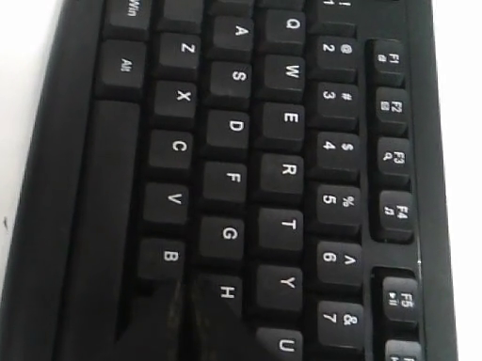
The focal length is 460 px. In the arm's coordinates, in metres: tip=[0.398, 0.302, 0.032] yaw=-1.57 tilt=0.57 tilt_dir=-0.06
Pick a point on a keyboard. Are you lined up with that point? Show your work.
Keyboard: pixel (242, 146)
Where the gripper would land: (180, 331)
Offset right in the picture ≈ 0.021 m
Offset up in the picture ≈ 0.062 m
Picture right, in the arm's axes = (cos(yaw), sin(yaw)) = (cos(-1.57), sin(-1.57)) = (0.001, -1.000)
Picture up, in the arm's axes = (-sin(yaw), cos(yaw)) = (1.000, 0.001)
Move = offset right * picture right + offset up * picture up = 0.021 * (0.001, -1.000) + 0.062 * (1.000, 0.001) = (0.062, -0.021) m
Goal = tip + move = (0.398, 0.302) + (0.062, -0.021) = (0.460, 0.281) m
Distance to move = sqrt(0.062^2 + (-0.021)^2) = 0.065 m
Lined up (within 0.02 m)? 0.065 >= 0.02, so no
